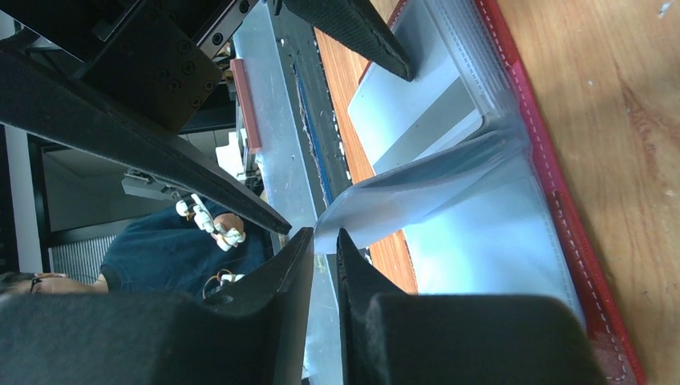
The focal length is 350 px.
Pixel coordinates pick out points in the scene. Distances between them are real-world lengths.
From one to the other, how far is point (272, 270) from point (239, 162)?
3.196 feet

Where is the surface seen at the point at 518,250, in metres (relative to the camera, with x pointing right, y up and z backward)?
(0.060, -0.020, -0.114)

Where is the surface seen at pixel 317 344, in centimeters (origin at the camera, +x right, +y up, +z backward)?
(-2.9, -23.8, -53.2)

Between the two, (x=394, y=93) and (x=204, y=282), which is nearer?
(x=394, y=93)

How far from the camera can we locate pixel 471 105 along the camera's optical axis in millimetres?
116

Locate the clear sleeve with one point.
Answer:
(432, 188)

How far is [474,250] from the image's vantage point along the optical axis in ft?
0.438

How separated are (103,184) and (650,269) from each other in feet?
14.820

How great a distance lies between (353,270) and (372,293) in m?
0.017

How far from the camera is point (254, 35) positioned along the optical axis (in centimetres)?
55.9

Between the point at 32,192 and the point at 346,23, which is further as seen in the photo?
the point at 32,192

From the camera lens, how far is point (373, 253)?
0.261 meters

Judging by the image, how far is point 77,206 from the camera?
357.1cm

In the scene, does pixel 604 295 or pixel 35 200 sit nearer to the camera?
pixel 604 295

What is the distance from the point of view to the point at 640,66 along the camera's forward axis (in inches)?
3.22

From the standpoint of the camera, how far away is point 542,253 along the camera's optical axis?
0.346ft

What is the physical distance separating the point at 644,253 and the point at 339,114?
0.708 ft

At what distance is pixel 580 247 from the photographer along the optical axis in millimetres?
100
